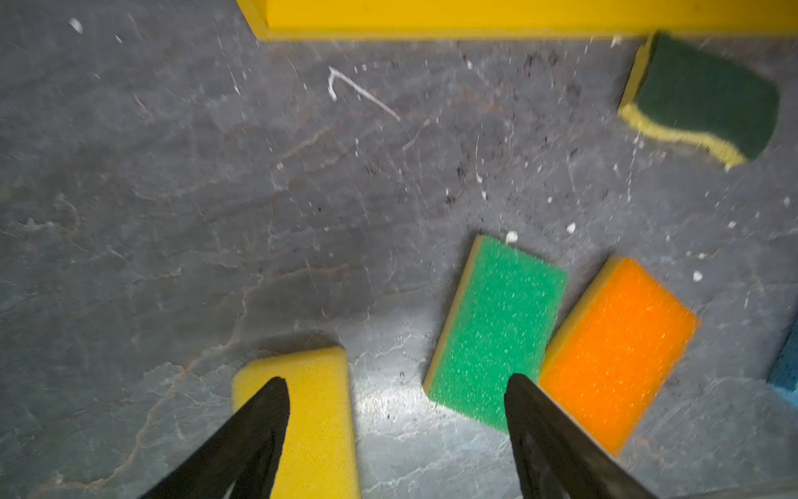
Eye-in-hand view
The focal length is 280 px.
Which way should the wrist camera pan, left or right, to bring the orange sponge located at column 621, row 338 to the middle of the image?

right

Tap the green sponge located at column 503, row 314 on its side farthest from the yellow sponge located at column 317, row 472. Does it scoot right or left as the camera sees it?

left

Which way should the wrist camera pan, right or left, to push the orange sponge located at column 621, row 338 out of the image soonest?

left

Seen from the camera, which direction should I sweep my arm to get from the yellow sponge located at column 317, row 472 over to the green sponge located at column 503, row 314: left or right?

right

